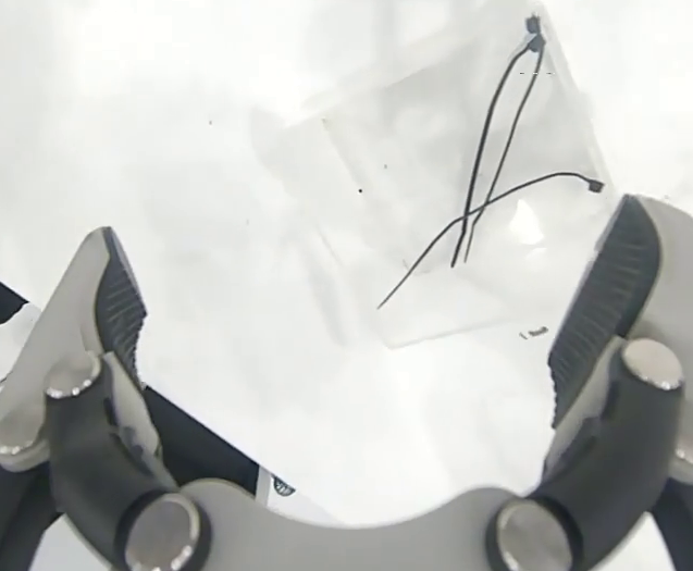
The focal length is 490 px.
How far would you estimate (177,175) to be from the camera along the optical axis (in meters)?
0.22

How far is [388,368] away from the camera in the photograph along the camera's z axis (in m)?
0.25

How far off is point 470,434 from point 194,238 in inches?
6.77

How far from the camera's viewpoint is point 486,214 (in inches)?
7.39

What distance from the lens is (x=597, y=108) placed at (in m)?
0.15

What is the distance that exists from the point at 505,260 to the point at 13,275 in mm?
285

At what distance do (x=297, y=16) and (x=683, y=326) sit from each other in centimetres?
14.9

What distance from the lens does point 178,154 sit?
21.1 cm

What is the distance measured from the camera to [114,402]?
0.282 feet

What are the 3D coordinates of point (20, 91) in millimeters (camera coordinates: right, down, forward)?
(-152, -91, 214)

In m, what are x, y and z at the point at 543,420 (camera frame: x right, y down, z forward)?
(0.094, 0.061, 0.245)

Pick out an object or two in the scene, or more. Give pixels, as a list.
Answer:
- clear tray (364, 171)

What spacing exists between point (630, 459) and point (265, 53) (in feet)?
0.54

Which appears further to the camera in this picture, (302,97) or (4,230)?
(4,230)

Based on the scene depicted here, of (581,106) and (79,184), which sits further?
(79,184)

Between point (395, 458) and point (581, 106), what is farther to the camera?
point (395, 458)

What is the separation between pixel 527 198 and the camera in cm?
17.9

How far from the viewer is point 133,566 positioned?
2.47 inches
